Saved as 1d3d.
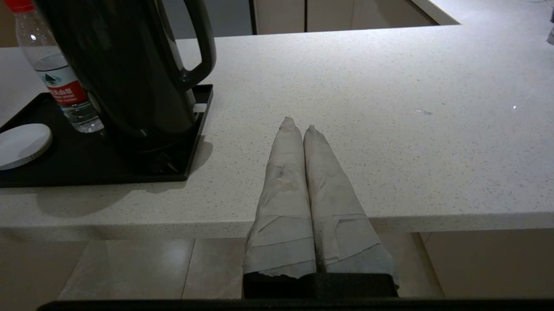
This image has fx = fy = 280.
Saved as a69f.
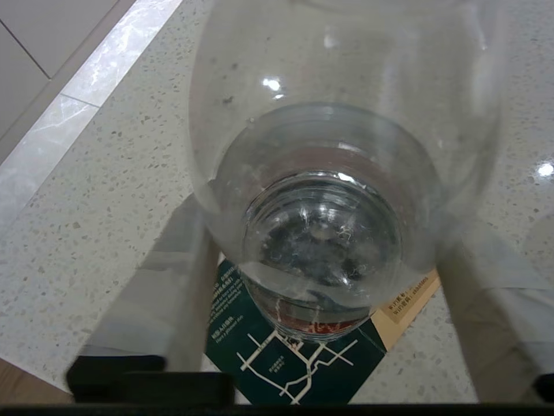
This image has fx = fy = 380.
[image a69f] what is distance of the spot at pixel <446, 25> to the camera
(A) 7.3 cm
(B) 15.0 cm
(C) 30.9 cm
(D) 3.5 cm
C
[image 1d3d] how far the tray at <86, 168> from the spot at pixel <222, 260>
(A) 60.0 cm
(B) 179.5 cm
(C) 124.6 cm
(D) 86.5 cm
D
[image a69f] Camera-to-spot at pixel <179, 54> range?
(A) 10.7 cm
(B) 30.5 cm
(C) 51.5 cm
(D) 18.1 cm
B
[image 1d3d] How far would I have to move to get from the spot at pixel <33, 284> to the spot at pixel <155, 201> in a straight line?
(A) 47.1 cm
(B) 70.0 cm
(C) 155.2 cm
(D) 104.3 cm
D
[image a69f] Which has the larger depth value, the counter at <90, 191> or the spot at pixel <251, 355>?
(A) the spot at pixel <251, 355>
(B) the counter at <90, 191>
B
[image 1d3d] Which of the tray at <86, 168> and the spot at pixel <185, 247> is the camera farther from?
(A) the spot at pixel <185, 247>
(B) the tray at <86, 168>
A
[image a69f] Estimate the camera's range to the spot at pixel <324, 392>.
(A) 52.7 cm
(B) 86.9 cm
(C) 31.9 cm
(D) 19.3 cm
D
